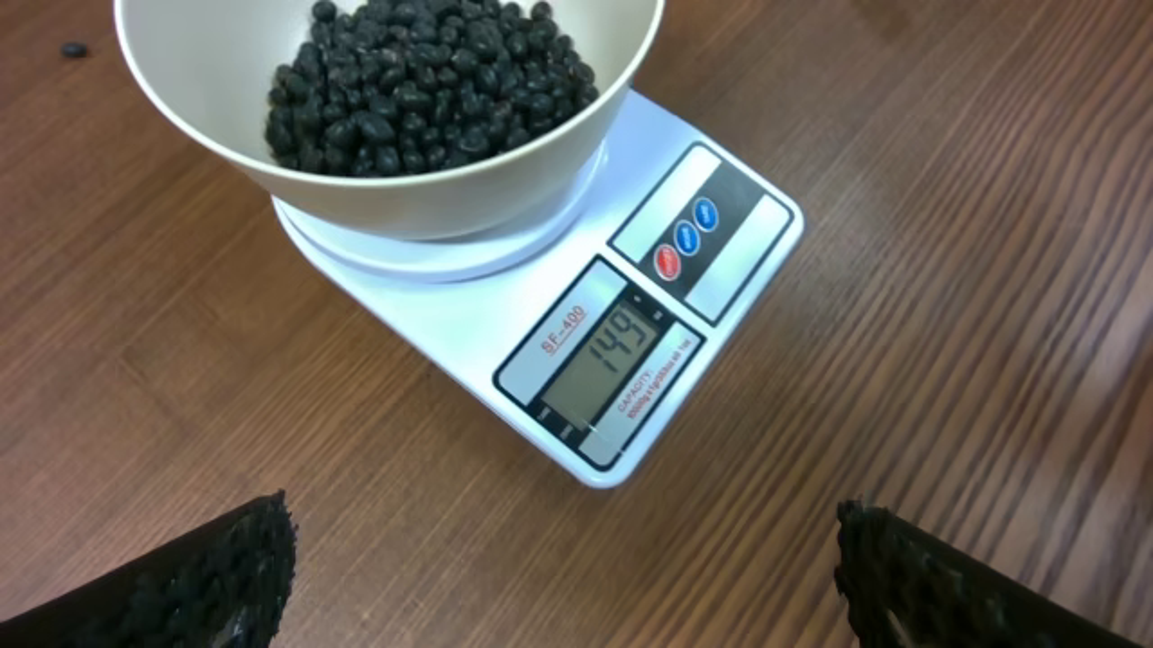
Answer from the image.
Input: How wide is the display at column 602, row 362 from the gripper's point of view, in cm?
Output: 2 centimetres
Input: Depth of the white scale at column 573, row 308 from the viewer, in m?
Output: 0.23 metres
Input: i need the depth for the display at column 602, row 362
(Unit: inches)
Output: 9 inches
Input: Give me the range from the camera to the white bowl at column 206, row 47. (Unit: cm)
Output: 20 centimetres
